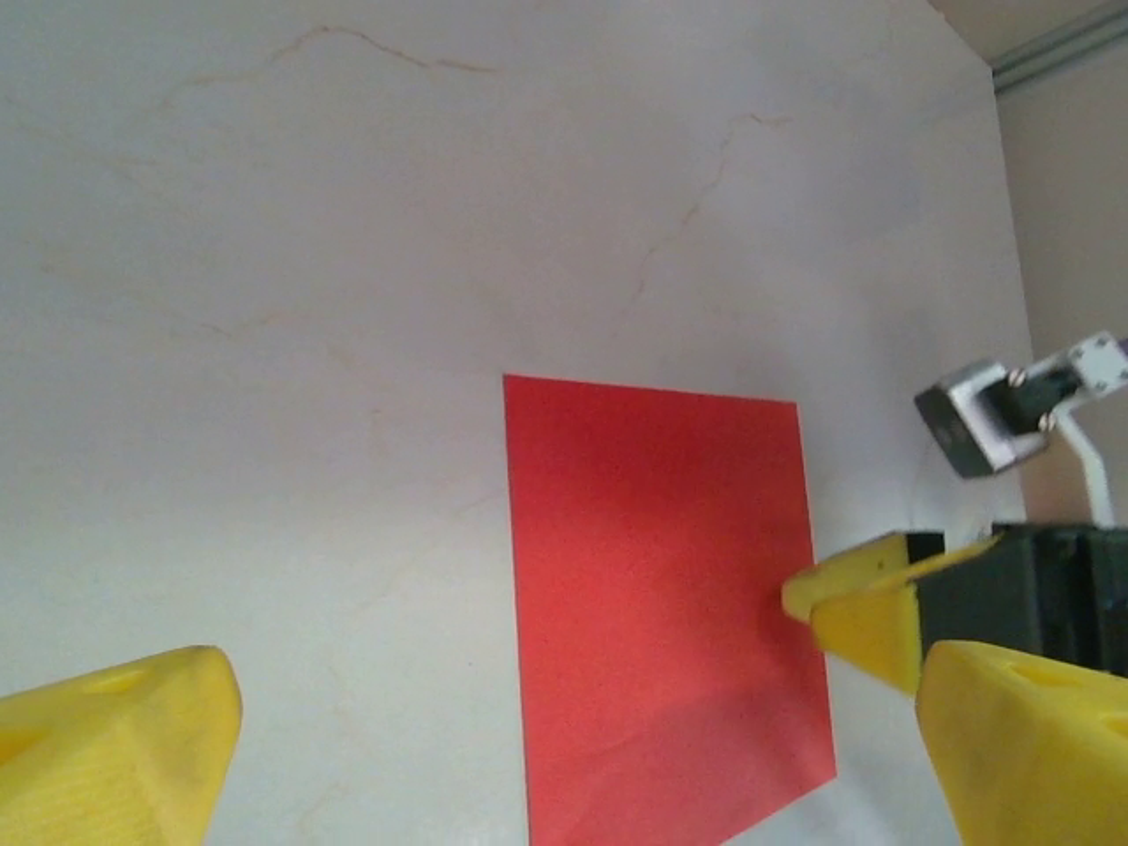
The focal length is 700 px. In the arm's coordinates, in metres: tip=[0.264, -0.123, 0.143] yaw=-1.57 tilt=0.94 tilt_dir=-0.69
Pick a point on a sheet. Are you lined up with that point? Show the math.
Sheet: at (656, 600)
Spot straight below the gripper: (262, 632)
Offset right in the image ≈ 0.159 m
Offset up in the image ≈ 0.006 m
Image right, in the arm's axes = (cos(yaw), sin(yaw)) = (cos(-1.57), sin(-1.57)) = (0.001, -1.000)
Image up, in the arm's axes = (-sin(yaw), cos(yaw)) = (1.000, 0.001)
Move = offset right × image right + offset up × image up = 0.159 × (0.001, -1.000) + 0.006 × (1.000, 0.001) = (0.006, -0.159) m
Goal = tip + move = (0.264, -0.123) + (0.006, -0.159) = (0.270, -0.282) m
Length of the move = √(0.006² + (-0.159)²) = 0.159 m
Lined up (within 0.02 m)? 0.159 ≥ 0.02, so no
